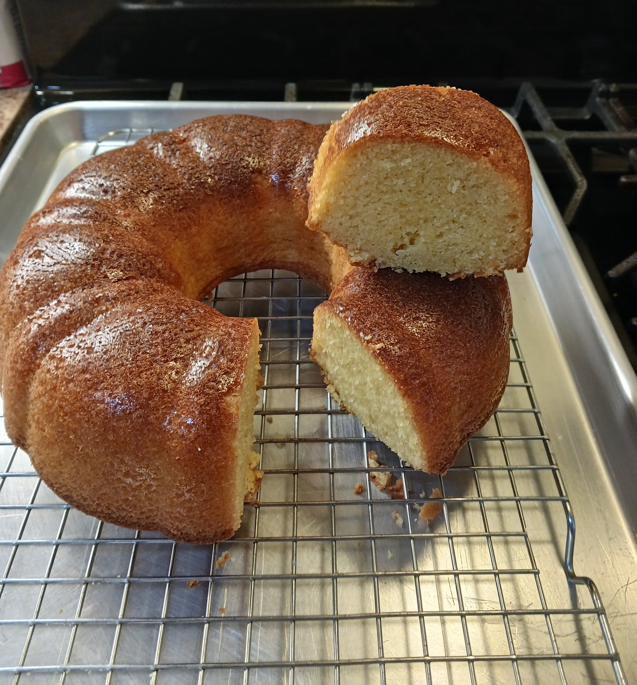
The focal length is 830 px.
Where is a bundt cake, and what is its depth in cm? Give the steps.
Pixel: (425, 184)
Edge pixels: (318, 161), (529, 207)
Apparent size = sqrt((529 - 318)**2 + (207 - 161)**2) = 216 px
True size ~ 9.2 cm
Depth = focal length * true size / apparent size = 830 * 9.2 / 216 = 35.4 cm
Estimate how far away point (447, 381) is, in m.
0.36
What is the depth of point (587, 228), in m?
0.50
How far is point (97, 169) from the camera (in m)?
0.43
